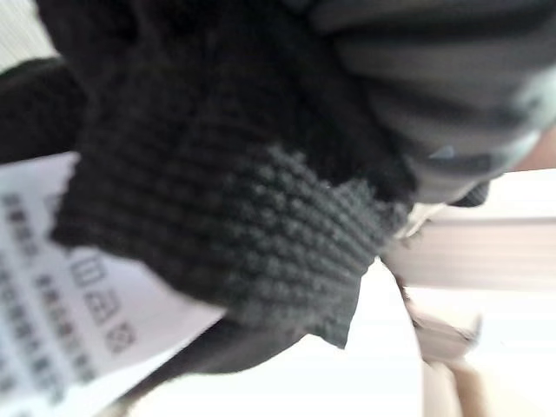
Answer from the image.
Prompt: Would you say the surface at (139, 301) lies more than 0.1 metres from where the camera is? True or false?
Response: false

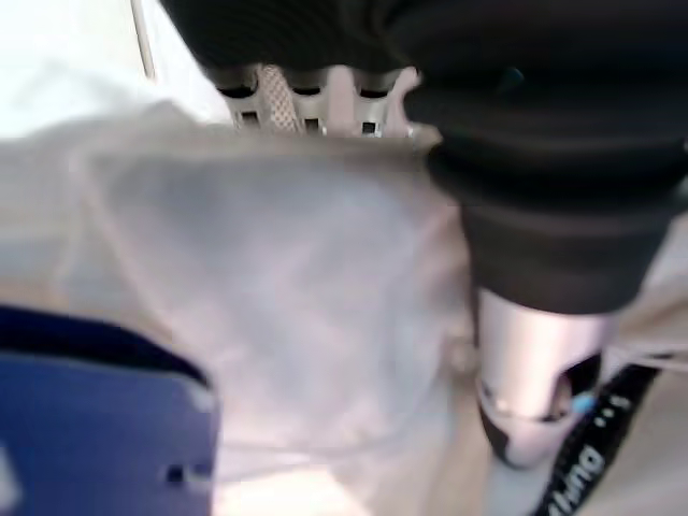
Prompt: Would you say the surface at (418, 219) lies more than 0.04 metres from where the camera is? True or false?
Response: true

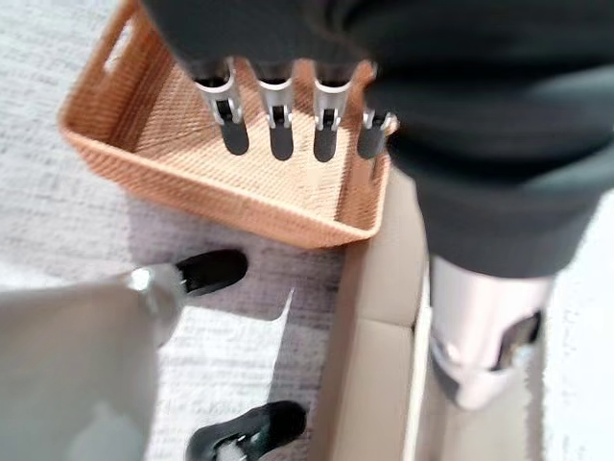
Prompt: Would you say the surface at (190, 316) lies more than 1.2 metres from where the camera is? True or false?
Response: false

